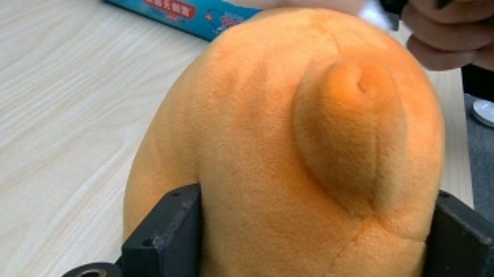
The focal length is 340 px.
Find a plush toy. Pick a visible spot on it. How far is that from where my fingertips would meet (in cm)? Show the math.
Where the fingertips would meet: at (305, 205), depth ≈ 11.2 cm
Plush toy: at (285, 193), depth ≈ 7.4 cm
Forward = object depth - fingertip depth = 7.4 - 11.2 = -3.8 cm
Right of the fingertips ≈ -0.8 cm
Down from the fingertips ≈ -0.5 cm
Total distance = √(forward² + right² + down²) = √((-3.8)² + (-0.8)² + (-0.5)²) = 3.9 cm
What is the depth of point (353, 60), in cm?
7.2
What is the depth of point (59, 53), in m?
0.277
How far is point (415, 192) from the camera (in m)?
0.073
